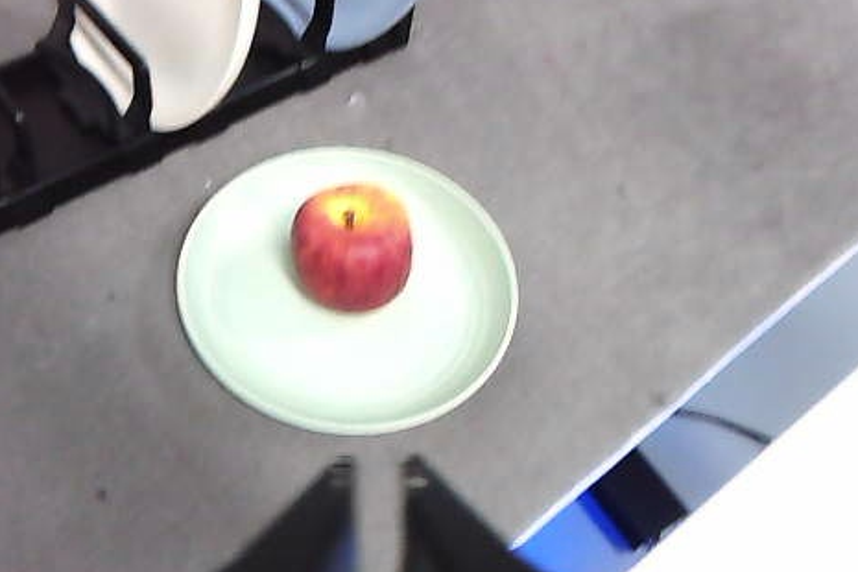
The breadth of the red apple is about 6.8 centimeters.
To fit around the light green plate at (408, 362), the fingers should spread 20.0 centimeters.
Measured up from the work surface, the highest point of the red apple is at 5.5 centimeters.
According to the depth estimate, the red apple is 47.0 centimeters from the camera.
